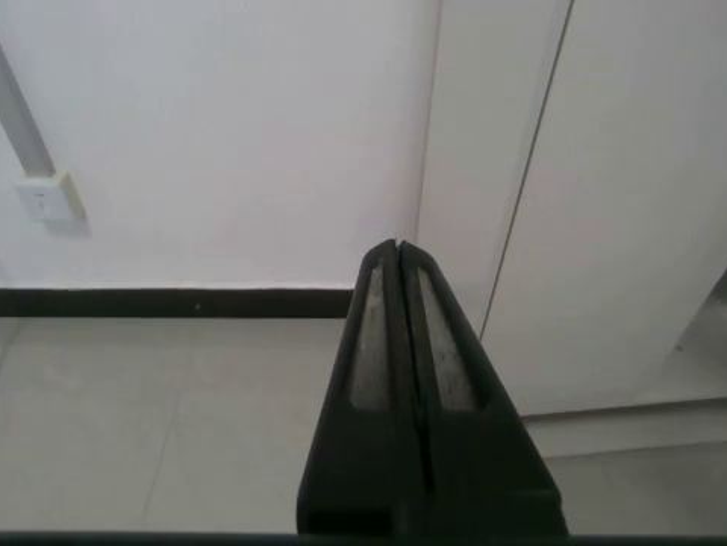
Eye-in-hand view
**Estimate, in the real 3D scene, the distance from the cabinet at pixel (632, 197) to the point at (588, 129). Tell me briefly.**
Looks like 7.3 cm.

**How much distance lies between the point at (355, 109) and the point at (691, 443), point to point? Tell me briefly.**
Around 58.0 cm, point to point.

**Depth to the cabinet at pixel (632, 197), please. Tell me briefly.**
Approximately 33.9 cm.

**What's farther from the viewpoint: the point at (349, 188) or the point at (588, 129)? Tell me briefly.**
the point at (349, 188)

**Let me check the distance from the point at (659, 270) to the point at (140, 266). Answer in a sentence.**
The distance is about 60.3 cm.

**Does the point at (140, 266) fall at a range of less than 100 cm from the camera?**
yes

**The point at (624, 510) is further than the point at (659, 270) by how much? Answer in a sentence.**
The gap is 16.7 cm.

